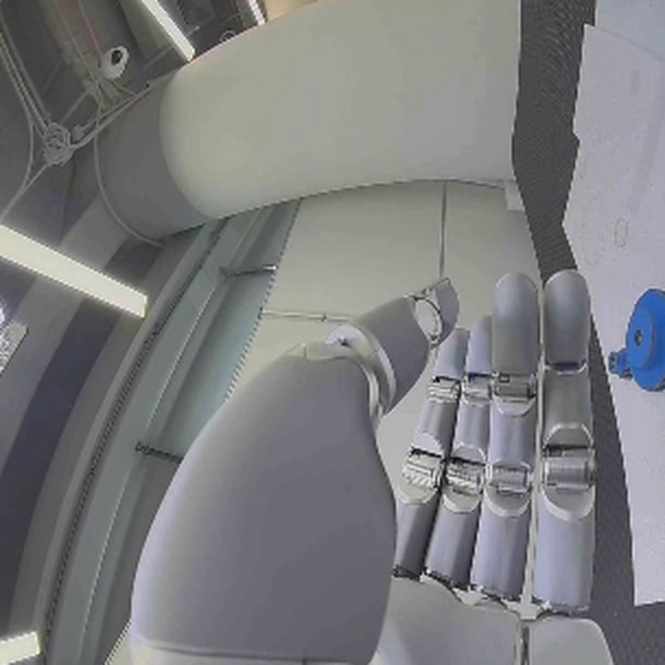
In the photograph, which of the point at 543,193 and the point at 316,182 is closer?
the point at 543,193

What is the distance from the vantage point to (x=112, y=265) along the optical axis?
163.9cm

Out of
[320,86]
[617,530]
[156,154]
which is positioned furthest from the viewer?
[156,154]

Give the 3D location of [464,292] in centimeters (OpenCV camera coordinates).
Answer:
(56.8, -15.7, 120.9)

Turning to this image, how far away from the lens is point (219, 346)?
1698 millimetres

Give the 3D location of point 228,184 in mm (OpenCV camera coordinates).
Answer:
(-534, -618, 1448)

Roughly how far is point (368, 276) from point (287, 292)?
0.398m

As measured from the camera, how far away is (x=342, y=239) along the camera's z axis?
152.9 centimetres

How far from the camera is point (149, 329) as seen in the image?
5.267 feet

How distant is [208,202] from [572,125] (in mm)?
1640

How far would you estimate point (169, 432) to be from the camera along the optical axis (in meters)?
1.540

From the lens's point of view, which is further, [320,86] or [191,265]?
[191,265]

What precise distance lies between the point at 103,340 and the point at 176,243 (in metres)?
0.674

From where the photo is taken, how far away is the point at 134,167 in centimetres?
141.9

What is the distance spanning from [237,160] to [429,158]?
2.846ft

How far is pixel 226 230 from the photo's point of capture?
1965 mm

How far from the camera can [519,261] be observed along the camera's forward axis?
3.819ft

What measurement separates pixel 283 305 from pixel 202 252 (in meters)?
0.800

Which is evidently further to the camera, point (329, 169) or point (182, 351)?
point (182, 351)

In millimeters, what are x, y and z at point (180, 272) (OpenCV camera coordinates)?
(-923, -318, 1700)

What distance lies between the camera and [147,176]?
1.464 meters

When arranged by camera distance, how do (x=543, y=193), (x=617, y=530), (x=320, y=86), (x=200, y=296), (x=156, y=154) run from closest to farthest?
(x=617, y=530)
(x=543, y=193)
(x=320, y=86)
(x=156, y=154)
(x=200, y=296)

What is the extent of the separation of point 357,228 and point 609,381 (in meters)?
1.408
